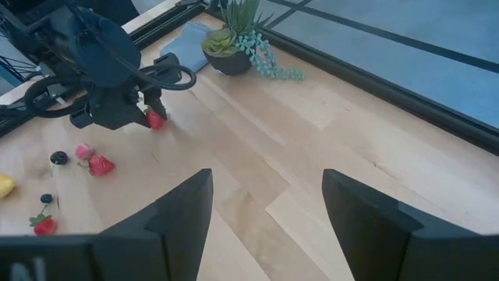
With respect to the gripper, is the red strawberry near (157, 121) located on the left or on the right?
Left
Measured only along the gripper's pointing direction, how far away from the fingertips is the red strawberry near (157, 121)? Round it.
13 in
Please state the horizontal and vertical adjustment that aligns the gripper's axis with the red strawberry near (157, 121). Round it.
7 in to the left, then 3 in down
